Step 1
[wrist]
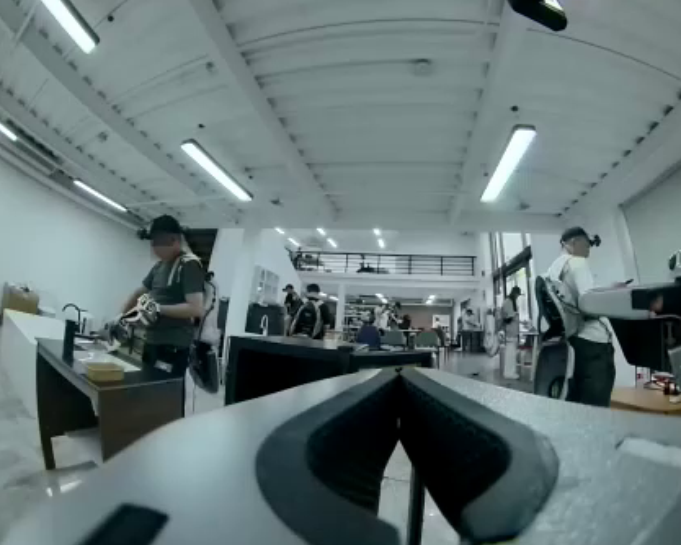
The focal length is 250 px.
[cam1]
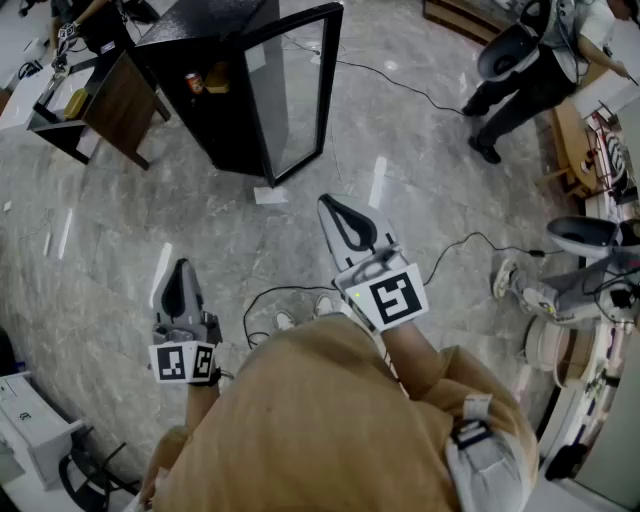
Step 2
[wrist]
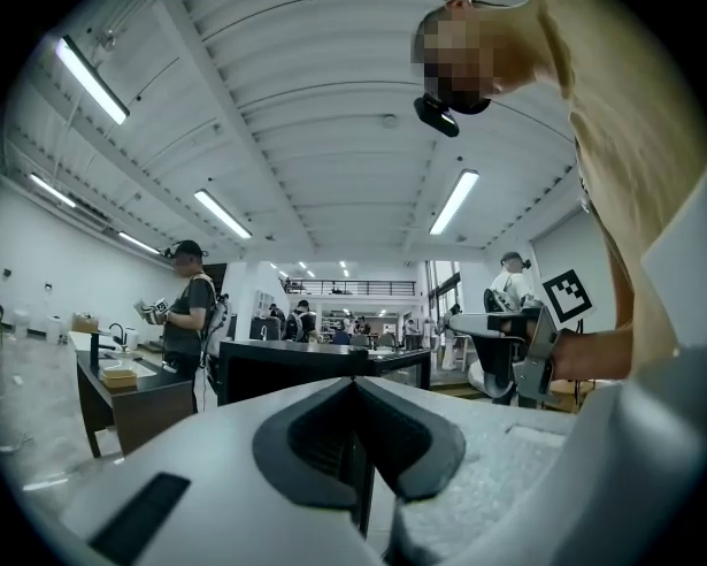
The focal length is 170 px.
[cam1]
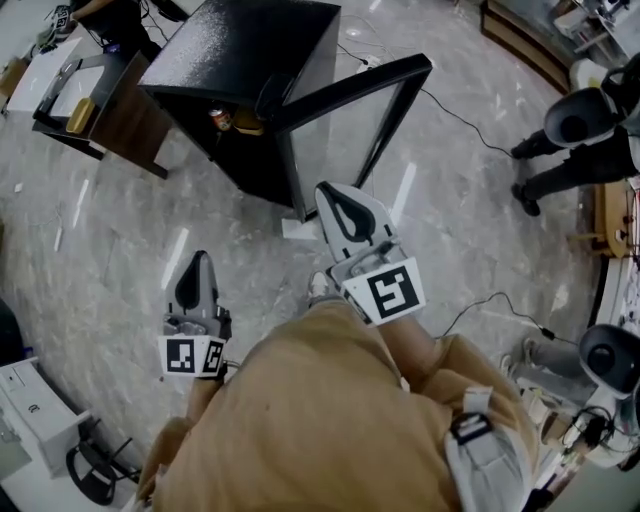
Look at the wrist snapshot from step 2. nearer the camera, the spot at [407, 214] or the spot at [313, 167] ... spot at [313, 167]
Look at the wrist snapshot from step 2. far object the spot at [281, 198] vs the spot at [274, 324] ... spot at [274, 324]
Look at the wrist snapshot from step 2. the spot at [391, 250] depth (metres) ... 3.6
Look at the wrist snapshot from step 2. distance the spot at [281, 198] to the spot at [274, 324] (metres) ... 2.6
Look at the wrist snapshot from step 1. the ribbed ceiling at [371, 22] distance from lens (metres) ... 1.1
